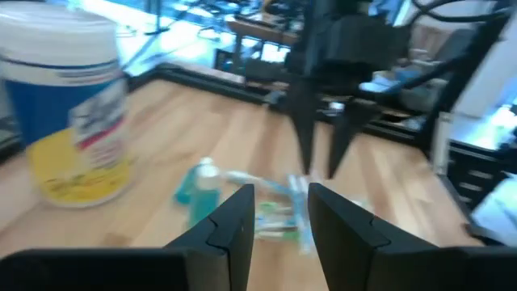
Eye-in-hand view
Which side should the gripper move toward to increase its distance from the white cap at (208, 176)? right
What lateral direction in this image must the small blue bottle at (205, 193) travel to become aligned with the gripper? right
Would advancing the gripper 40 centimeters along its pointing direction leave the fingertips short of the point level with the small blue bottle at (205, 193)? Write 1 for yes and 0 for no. 0
